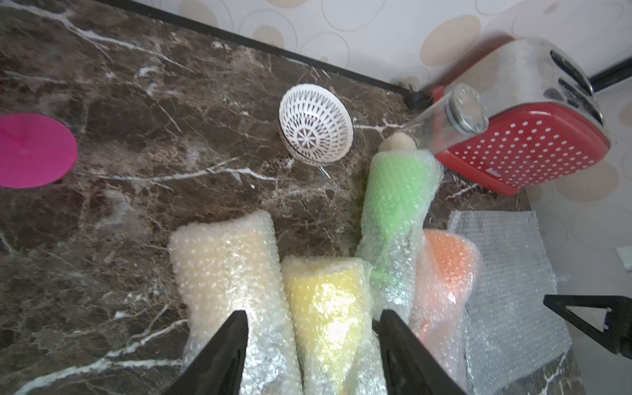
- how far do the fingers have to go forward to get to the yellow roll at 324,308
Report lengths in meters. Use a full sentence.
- Only counting the approach direction, the yellow roll at 324,308 is forward of the fingertip plane by 0.083 m.
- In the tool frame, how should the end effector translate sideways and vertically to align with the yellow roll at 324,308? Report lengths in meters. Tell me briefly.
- Move the gripper 0.011 m right and 0.098 m down.
